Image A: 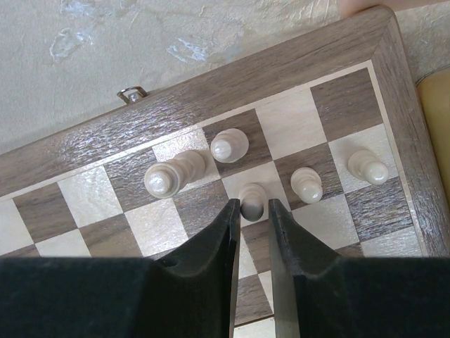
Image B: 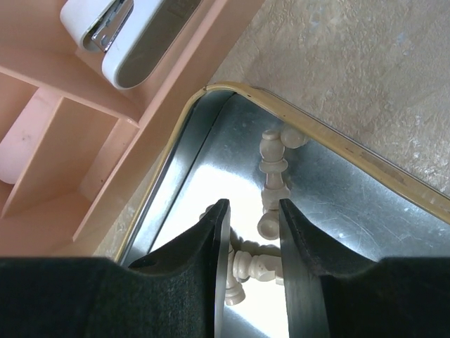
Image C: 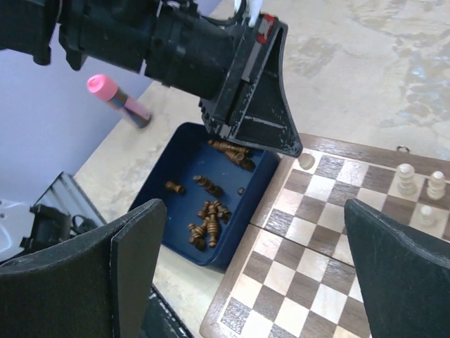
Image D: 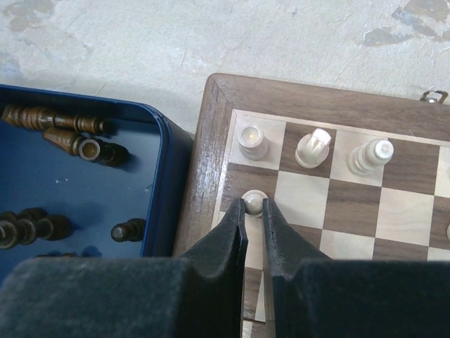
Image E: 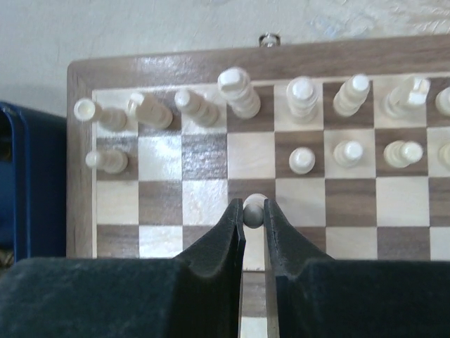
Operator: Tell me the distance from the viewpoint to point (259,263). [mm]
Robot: 191
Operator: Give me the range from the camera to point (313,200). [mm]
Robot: 185
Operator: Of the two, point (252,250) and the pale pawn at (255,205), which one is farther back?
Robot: point (252,250)
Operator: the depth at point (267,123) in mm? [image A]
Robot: 162
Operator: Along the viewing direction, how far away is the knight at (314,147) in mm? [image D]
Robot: 142
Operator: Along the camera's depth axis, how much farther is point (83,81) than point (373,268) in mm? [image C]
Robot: 576
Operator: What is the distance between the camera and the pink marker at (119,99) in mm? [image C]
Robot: 608
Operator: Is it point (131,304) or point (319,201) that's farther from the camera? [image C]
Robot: point (319,201)
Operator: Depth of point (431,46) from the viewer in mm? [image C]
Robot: 402
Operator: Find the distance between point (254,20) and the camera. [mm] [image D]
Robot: 219
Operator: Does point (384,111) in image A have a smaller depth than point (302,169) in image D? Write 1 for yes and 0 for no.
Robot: 1
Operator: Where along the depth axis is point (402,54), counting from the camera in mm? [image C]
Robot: 421
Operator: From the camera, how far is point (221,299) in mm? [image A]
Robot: 85
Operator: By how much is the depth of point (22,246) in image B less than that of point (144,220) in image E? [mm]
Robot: 50
